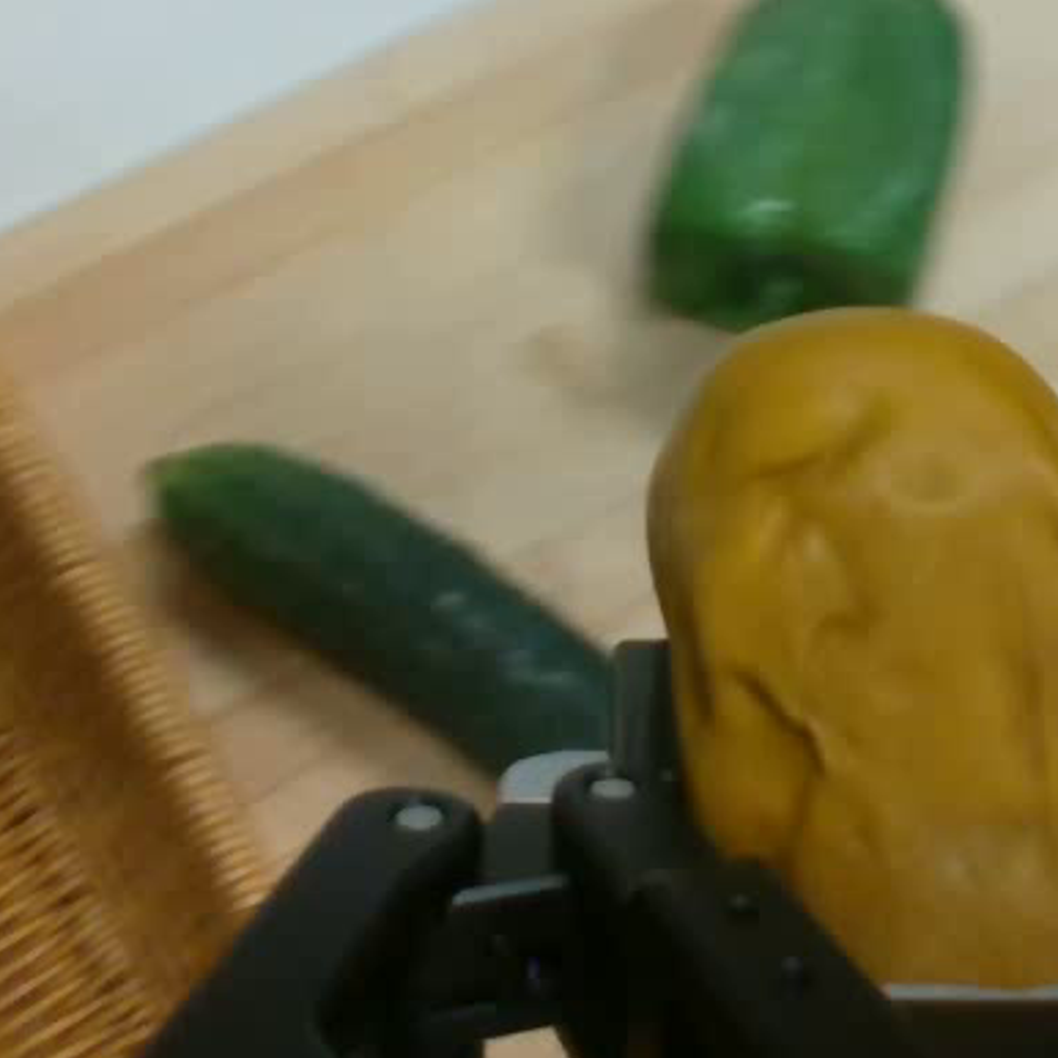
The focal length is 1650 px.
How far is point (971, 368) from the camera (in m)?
0.148
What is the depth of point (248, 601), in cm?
39.1
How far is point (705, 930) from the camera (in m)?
0.106
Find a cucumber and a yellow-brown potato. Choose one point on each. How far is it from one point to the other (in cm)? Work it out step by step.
Cucumber: at (300, 541), depth ≈ 37.9 cm
Yellow-brown potato: at (927, 711), depth ≈ 13.3 cm
Difference in the image plane ≈ 9.3 cm
Depth difference = 37.9 - 13.3 = 24.6 cm
Distance = √(difference in the image plane² + depth difference²) = √(9.3² + 24.6²) = 26.3 cm
